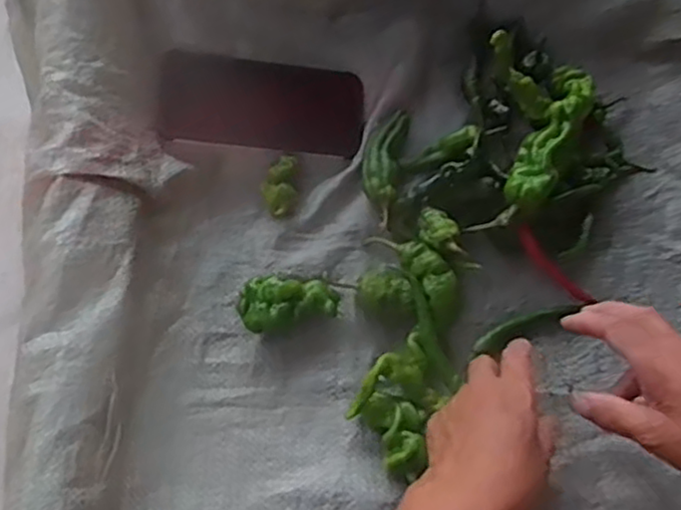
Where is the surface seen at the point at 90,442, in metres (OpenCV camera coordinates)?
(-0.163, 0.122, 0.455)

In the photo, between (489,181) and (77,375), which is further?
(489,181)

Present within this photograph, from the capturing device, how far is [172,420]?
20.20 inches

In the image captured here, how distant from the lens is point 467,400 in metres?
0.469

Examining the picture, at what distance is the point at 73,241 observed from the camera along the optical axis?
0.486 m

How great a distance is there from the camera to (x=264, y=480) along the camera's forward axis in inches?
19.83

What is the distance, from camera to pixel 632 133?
0.618 m

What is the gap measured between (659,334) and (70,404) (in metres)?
0.381

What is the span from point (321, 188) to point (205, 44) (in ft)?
0.544

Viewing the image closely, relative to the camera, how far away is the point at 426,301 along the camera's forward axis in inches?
21.43

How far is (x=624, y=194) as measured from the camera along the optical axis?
61.0 cm

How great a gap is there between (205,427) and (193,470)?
0.031 m

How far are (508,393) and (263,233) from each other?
0.237 meters

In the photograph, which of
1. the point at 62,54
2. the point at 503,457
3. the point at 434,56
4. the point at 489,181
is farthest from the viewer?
the point at 434,56

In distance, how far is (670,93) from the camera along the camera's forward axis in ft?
2.007

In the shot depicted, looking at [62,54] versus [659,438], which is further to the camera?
[62,54]

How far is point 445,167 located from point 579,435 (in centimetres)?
22.4

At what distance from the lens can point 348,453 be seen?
515 mm

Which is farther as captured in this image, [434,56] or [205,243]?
[434,56]

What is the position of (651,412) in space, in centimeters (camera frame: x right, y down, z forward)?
(18.7, 9.5, 43.9)

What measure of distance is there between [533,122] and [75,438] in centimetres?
42.2

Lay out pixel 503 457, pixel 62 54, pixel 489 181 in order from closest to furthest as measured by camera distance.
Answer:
pixel 503 457, pixel 62 54, pixel 489 181

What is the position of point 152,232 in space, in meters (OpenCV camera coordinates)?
(-0.146, -0.017, 0.544)
